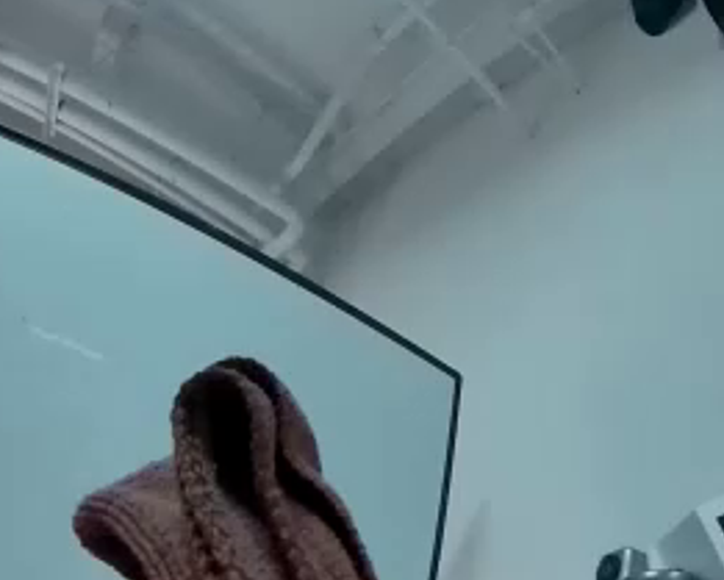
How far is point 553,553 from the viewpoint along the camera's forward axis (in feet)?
2.642

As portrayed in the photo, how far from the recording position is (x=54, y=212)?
528mm

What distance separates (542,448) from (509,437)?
0.106 meters

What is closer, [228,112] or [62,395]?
[62,395]

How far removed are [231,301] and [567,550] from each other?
0.899 m

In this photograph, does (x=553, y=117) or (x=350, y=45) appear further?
(x=350, y=45)

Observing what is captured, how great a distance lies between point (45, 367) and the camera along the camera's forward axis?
436 millimetres

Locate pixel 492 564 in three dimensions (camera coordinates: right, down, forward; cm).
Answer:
(35.0, 66.2, 87.8)

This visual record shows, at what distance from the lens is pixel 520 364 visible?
3.944ft

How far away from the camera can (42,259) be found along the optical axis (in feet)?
1.612

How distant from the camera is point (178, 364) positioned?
21.64 inches

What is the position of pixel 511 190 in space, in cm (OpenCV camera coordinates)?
(58.3, -40.7, 169.0)

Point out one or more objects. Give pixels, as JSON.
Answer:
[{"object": "cloth", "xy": [262, 575]}]

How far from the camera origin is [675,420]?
81.5 centimetres

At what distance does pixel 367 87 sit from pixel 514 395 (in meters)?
1.815

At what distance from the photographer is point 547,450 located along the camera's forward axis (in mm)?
984

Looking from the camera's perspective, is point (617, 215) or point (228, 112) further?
point (228, 112)

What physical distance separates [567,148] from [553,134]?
0.141 m
